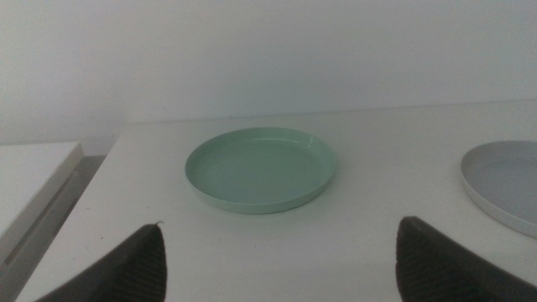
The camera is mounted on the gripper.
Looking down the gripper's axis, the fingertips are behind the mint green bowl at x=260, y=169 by 34.3 cm.
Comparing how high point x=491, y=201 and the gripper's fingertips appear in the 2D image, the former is higher.
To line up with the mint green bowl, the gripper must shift left.
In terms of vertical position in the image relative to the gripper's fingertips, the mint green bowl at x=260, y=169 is further up.
